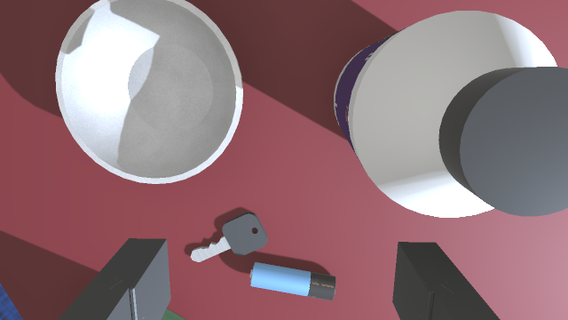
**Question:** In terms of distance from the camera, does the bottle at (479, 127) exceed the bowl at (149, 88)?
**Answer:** Nope

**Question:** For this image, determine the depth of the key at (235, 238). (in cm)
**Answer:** Approx. 23.4 centimetres

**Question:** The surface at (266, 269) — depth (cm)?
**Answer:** Approx. 23.0 centimetres

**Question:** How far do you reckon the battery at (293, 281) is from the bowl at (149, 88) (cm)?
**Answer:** Approx. 13.8 centimetres

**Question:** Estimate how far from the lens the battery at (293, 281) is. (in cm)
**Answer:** Approx. 22.7 centimetres

